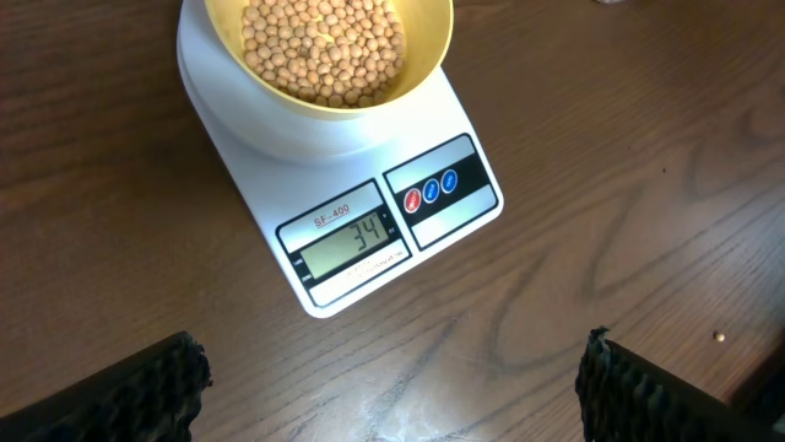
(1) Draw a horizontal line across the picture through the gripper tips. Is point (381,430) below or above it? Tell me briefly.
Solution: In the picture, point (381,430) is below the gripper tips.
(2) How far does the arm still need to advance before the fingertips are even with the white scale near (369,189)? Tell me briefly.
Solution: About 15.7cm, forward only.
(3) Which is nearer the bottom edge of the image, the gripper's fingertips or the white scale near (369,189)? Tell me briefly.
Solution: The gripper's fingertips are nearer the bottom of the image than the white scale near (369,189).
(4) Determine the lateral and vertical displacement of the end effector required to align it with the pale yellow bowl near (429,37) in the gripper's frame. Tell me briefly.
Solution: About 1.9cm to the right and 6.7cm up.
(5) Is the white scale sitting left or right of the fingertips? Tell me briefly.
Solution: My answer: left.
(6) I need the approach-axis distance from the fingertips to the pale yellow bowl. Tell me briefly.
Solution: It's 16.5cm.
